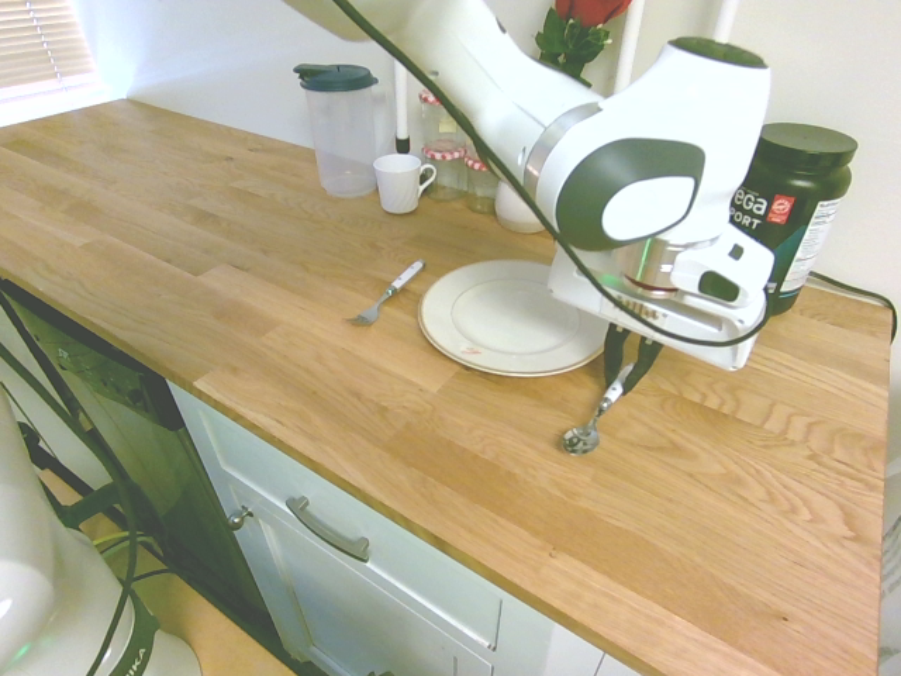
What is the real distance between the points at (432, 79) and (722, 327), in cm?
31.4
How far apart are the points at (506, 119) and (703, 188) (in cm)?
15.3
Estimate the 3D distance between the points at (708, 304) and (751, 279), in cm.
3.7
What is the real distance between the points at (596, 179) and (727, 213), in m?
0.149
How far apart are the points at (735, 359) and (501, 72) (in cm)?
31.0
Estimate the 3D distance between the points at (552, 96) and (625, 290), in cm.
19.7
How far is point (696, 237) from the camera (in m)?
0.426
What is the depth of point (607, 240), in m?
0.374
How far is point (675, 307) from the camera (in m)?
0.492
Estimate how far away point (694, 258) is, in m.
0.435
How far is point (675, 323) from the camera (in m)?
0.498
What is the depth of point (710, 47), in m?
0.363
